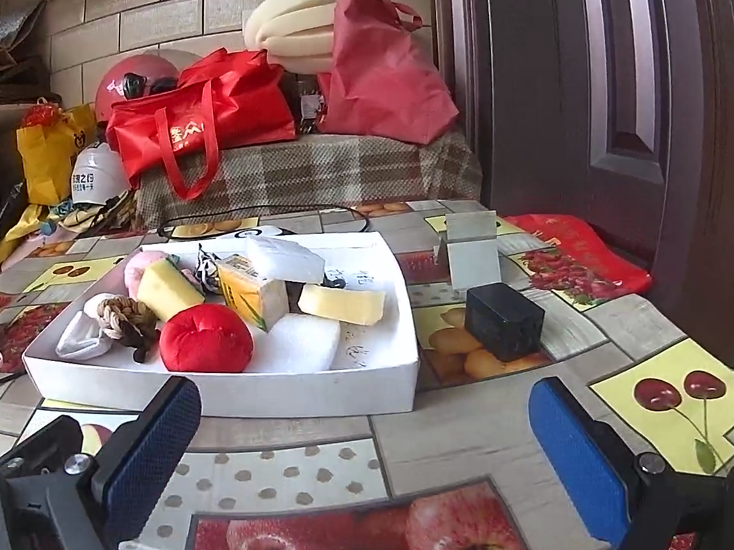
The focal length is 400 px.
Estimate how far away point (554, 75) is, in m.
0.733
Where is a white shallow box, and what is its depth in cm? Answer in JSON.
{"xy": [242, 391], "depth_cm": 21.8}
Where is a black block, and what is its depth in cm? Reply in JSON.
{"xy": [505, 321], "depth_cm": 27.4}
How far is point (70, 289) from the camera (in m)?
0.426
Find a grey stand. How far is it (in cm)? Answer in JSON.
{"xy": [472, 254], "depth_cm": 39.8}
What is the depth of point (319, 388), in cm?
22.2
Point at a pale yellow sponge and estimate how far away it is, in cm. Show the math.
Position in the image: (342, 303)
Endpoints: (298, 301), (383, 309)
Size in pixels = √((383 − 298)² + (309 − 301)²) = 85 px
Real size ≈ 6.6 cm
Depth = focal length × real size / size in pixels = 400 × 6.6 / 85 = 31.1 cm
